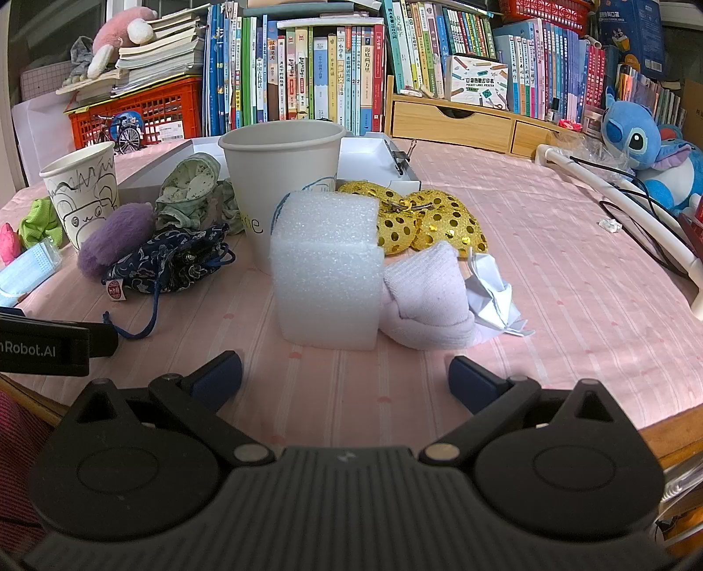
The foam block located at (327,272) appears at a camera distance of 13.4 cm.
The z-distance from the camera to the point at (527,202) is 34.3 cm.
Relative to the camera, the point at (406,96) sits at a depth of 52.8 cm.
From the viewpoint of this photo, the point at (254,273) is 21.1 cm away.
The point at (348,119) appears at a camera distance of 59.7 cm.
Looking through the camera, the point at (195,300) is about 18.7 cm away.
The point at (469,109) appears at a camera distance of 52.3 cm.
distance from the point at (348,119) to the foam block located at (327,272) is roughly 56.1 cm
